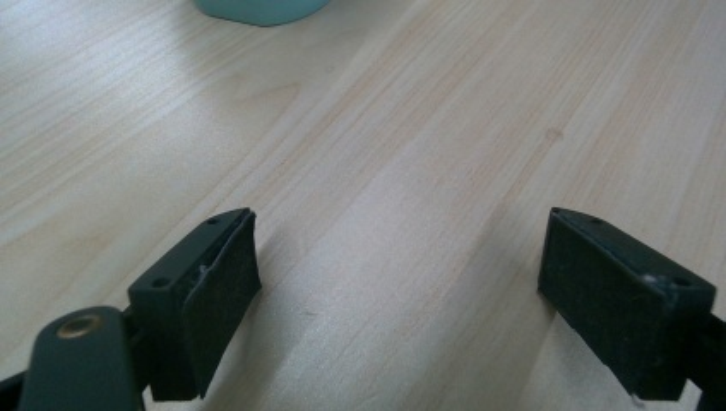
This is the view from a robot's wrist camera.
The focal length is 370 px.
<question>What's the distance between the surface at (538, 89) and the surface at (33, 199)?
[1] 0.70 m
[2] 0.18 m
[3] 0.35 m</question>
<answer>[2] 0.18 m</answer>
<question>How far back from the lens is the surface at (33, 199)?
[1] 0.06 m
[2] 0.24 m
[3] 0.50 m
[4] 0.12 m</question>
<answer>[4] 0.12 m</answer>
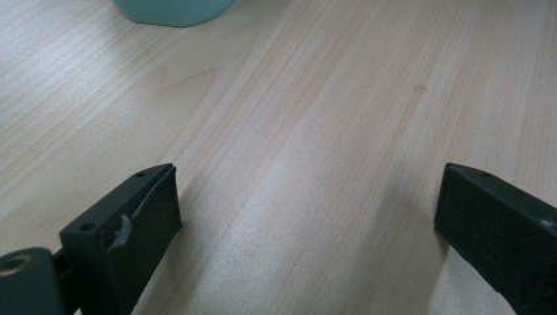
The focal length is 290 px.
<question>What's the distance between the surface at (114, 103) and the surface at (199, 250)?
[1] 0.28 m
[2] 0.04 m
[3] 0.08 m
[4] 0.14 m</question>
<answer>[3] 0.08 m</answer>
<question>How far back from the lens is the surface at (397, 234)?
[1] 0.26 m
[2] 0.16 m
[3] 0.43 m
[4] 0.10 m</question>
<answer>[4] 0.10 m</answer>
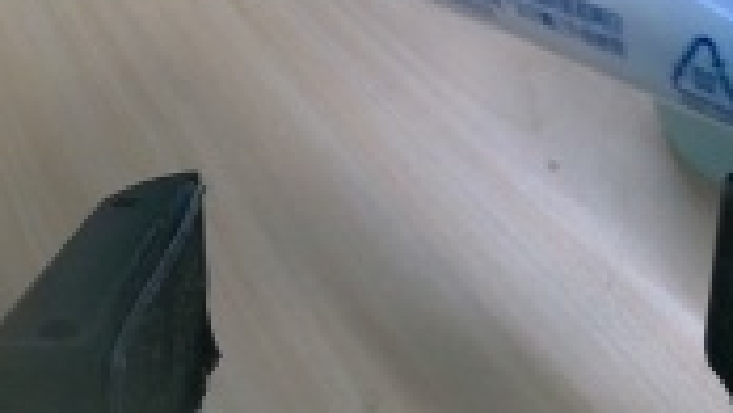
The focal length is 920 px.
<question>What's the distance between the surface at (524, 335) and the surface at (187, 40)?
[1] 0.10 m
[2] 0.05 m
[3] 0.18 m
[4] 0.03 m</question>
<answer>[3] 0.18 m</answer>
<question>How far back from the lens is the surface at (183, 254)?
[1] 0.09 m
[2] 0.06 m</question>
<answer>[1] 0.09 m</answer>
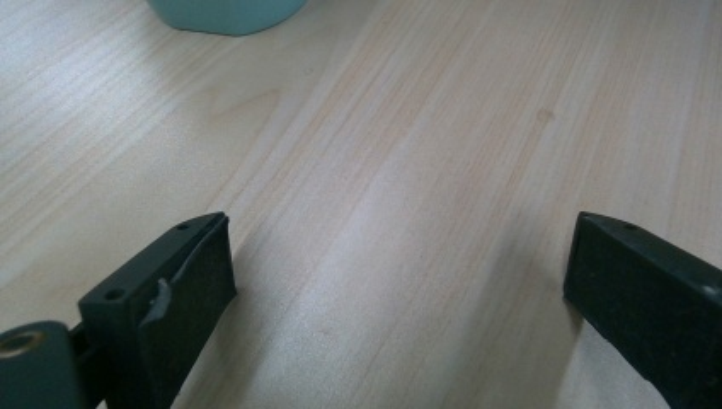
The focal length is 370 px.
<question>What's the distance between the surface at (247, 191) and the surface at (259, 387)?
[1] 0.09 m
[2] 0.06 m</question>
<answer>[2] 0.06 m</answer>
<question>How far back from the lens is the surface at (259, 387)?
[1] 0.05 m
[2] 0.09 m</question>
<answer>[2] 0.09 m</answer>
